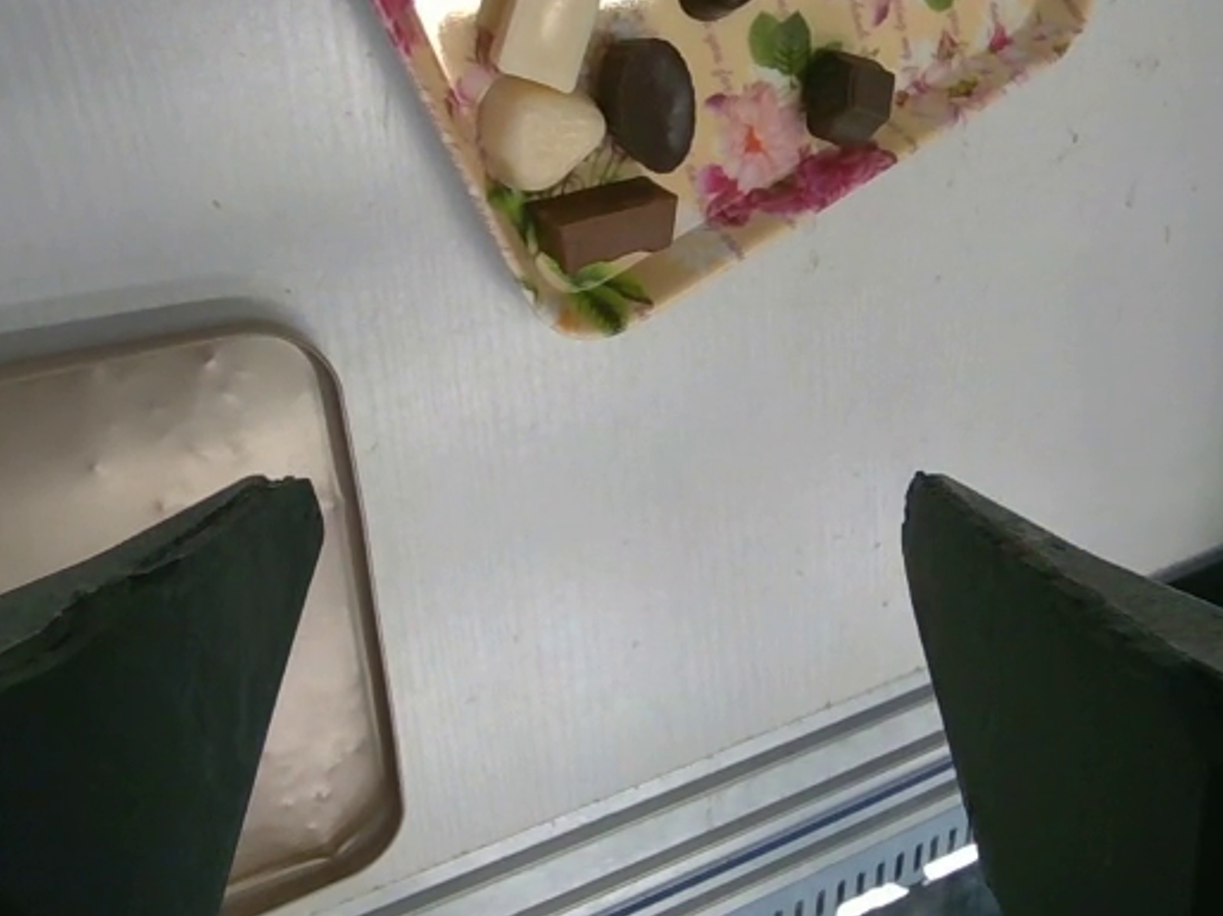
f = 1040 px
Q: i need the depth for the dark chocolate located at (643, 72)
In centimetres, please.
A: Looks like 26.6 centimetres.
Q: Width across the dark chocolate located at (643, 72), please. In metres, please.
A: Roughly 0.025 metres.
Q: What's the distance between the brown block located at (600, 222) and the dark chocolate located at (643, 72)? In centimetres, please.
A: Approximately 4.0 centimetres.
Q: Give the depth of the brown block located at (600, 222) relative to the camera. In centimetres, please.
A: That's 27.5 centimetres.
